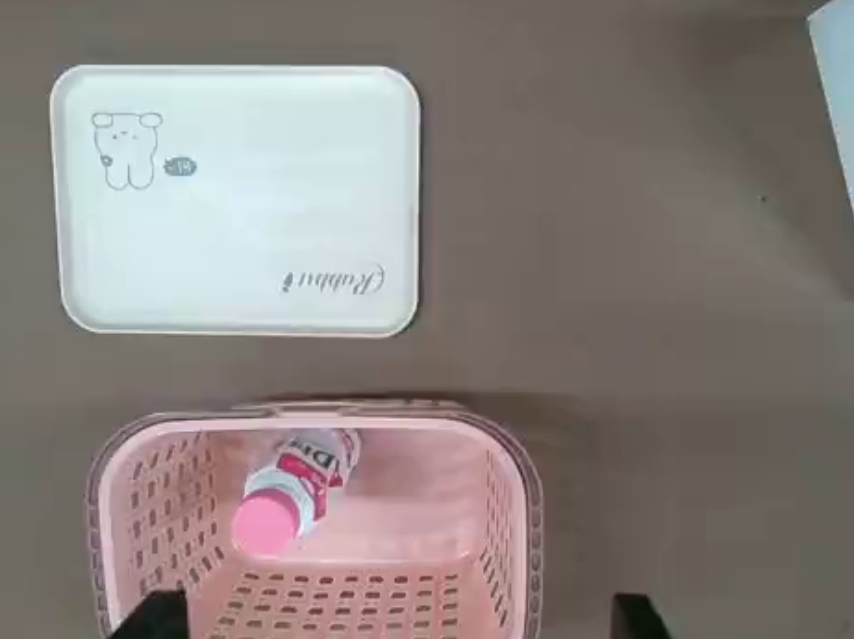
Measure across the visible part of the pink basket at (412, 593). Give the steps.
Physical size ≈ 29.7 cm
Edges: (91, 549), (540, 549)
Apparent size = 540 − 91 = 449 px
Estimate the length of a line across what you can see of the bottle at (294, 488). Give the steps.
Physical size ≈ 5.5 cm
Edges: (260, 465), (327, 511)
Apparent size = √((327 − 260)² + (511 − 465)²) = 81 px
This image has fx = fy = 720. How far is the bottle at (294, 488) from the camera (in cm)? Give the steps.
Distance from the camera = focal length × physical size ÷ apparent size = 720 × 5.5 ÷ 81 = 48.9 cm
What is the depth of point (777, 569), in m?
0.644
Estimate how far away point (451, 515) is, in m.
0.643
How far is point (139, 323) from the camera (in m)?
0.626
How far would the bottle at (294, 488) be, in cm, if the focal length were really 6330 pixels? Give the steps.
Distance from the camera = focal length × physical size ÷ apparent size = 6330 × 5.5 ÷ 81 = 429.8 cm
